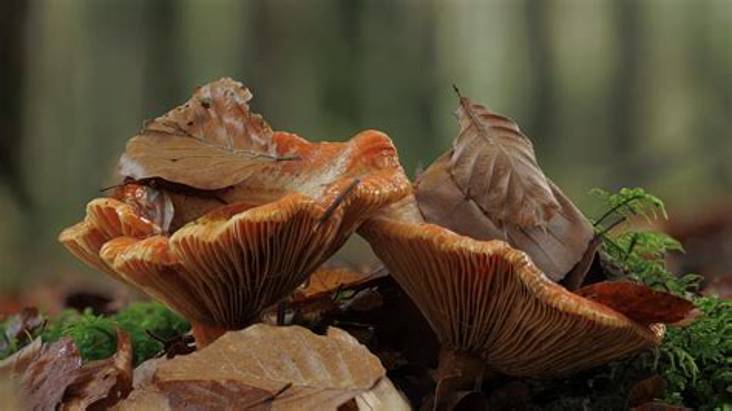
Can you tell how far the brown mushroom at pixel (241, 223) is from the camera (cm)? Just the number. 37.7
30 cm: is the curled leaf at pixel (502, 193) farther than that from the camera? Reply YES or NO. YES
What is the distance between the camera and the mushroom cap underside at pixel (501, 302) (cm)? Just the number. 40.0
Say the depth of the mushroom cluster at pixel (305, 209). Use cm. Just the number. 38.2
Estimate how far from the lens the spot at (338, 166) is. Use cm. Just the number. 42.6
